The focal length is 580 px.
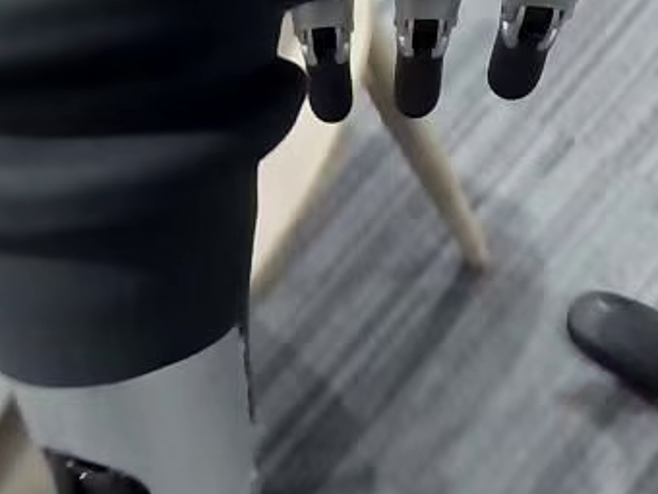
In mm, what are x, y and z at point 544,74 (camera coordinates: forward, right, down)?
(628, 238, -191)

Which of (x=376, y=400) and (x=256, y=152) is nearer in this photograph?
(x=256, y=152)

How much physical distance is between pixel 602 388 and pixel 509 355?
3.32 inches

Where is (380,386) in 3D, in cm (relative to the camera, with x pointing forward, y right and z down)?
(59.8, 5.2, 13.9)

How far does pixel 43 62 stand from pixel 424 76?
0.441 ft

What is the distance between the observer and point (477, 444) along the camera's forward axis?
1.823ft

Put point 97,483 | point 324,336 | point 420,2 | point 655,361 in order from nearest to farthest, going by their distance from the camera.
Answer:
point 97,483 < point 420,2 < point 655,361 < point 324,336

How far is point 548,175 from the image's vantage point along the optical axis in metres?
0.599

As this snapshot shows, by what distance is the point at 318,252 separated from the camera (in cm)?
66.1

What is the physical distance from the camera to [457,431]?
22.21 inches

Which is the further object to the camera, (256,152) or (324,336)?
(324,336)

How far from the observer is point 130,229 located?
0.066 meters

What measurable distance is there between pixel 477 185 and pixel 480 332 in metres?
0.156

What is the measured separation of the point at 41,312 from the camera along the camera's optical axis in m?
0.075

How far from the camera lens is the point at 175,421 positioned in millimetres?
94

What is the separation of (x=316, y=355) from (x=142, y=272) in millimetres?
569

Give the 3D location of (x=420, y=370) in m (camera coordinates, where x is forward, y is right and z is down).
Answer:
(0.589, 0.092, 0.122)

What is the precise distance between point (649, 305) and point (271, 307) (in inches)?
14.98

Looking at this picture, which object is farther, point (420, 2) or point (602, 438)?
point (602, 438)

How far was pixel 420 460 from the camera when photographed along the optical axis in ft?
1.865

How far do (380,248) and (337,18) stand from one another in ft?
1.665

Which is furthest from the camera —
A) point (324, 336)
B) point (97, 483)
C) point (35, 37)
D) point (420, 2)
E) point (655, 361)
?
point (324, 336)

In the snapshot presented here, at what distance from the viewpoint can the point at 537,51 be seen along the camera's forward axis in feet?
0.483
